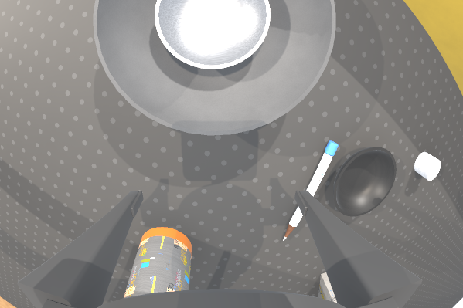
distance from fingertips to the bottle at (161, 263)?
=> It's 11.6 cm.
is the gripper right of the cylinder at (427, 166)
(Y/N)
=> N
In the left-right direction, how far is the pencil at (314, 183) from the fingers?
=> Best guess: 9.7 cm to the right.
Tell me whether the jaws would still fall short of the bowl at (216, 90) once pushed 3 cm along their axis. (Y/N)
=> Y
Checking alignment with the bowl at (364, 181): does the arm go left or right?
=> Going by the photo, right.
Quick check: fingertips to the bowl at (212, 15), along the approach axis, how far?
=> 7.5 cm.
